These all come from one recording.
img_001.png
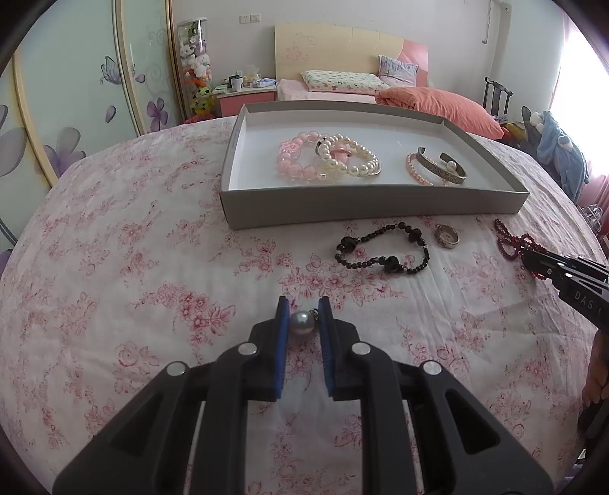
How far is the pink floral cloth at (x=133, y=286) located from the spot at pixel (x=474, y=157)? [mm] 418 mm
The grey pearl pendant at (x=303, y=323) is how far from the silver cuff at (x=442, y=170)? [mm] 209 mm
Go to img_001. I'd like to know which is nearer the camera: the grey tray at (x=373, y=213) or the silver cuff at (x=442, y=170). the grey tray
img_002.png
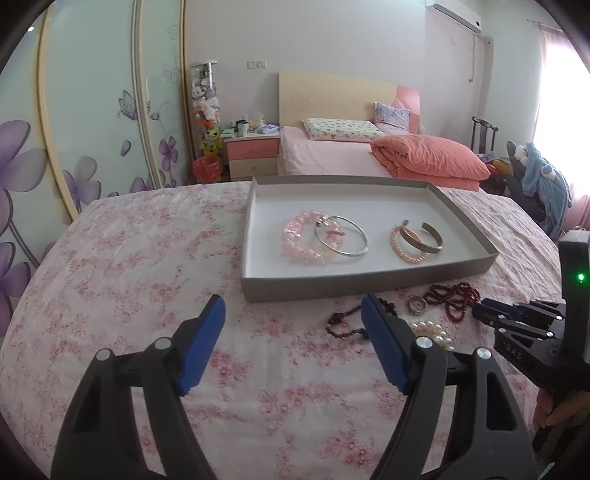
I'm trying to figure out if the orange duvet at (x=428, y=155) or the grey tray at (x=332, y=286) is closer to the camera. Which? the grey tray
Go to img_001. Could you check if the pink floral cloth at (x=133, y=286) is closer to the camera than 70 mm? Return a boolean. false
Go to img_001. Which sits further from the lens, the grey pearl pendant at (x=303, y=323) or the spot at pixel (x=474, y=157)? the spot at pixel (x=474, y=157)
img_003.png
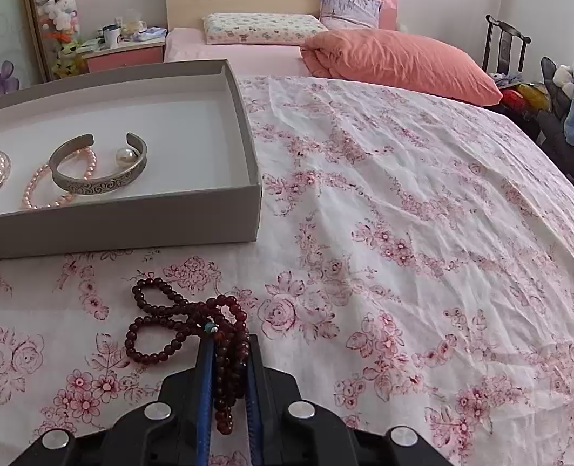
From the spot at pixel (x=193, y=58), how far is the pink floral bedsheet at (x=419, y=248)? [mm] 1416 mm
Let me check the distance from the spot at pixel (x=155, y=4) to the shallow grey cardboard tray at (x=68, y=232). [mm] 2115 mm
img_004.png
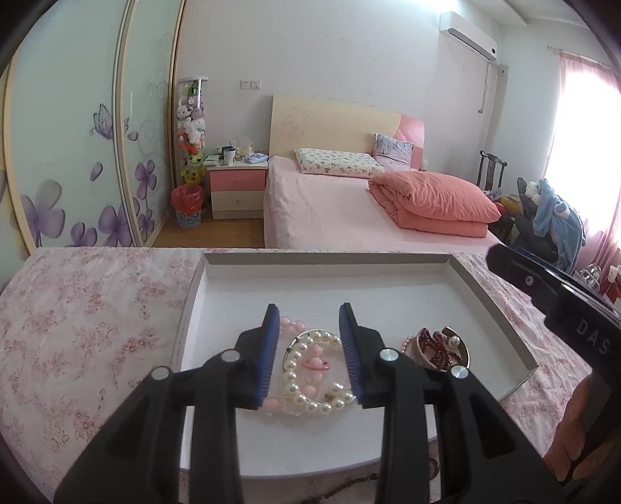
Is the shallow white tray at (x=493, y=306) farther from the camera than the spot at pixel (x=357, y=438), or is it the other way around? the shallow white tray at (x=493, y=306)
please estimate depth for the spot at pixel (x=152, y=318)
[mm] 193 mm
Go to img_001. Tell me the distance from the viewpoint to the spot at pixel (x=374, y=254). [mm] 154 mm
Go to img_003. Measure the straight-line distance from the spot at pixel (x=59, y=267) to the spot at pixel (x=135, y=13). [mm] 2129 mm
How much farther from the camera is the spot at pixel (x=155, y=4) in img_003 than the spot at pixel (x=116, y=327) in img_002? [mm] 1402 mm
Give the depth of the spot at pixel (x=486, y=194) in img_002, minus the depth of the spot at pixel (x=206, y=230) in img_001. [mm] 281 mm
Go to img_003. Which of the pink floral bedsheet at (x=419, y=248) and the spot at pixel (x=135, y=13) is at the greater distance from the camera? the spot at pixel (x=135, y=13)
